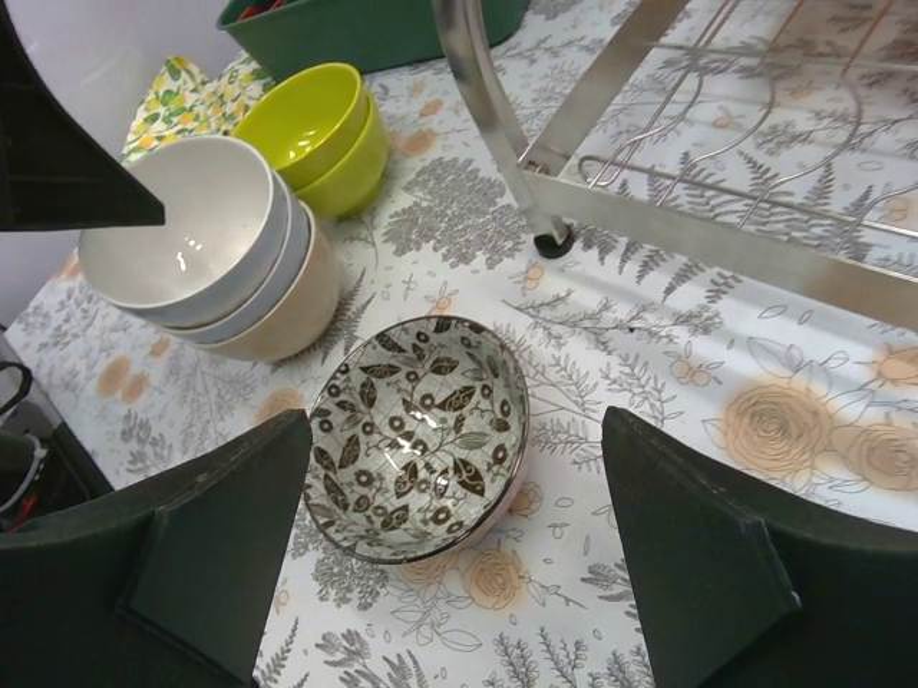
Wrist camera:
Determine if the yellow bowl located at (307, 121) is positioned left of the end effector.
Yep.
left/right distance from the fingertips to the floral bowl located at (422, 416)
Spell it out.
Left: two centimetres.
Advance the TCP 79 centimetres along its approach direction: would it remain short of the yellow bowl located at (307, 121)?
Nope.
